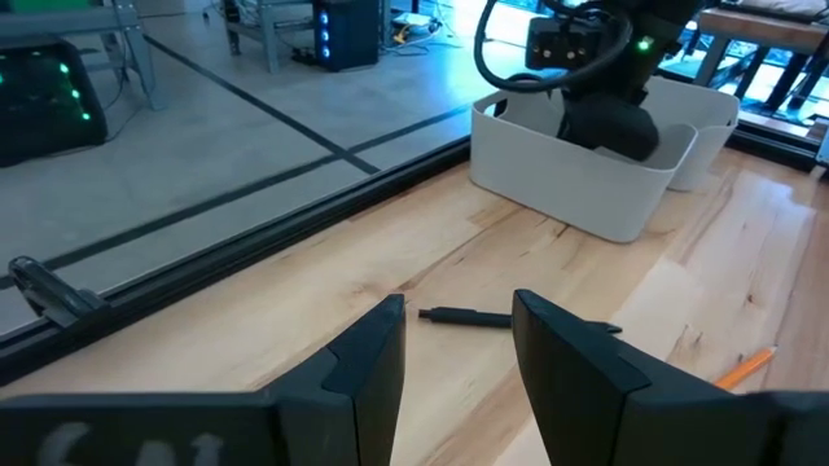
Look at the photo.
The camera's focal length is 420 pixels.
### How do I get my jaws over to the orange pencil? Need all three directions.
9 inches to the right, 5 inches down, 6 inches forward

